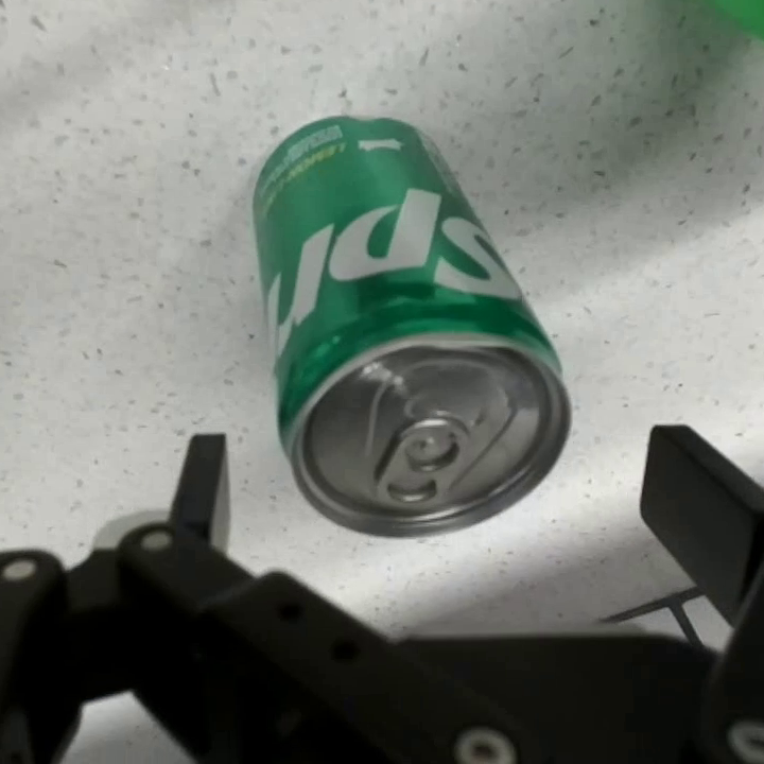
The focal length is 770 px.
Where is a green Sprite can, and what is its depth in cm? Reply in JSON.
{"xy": [423, 412], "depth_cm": 14.3}
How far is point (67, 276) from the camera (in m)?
0.236
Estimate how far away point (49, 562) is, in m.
0.107
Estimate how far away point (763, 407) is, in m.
0.298
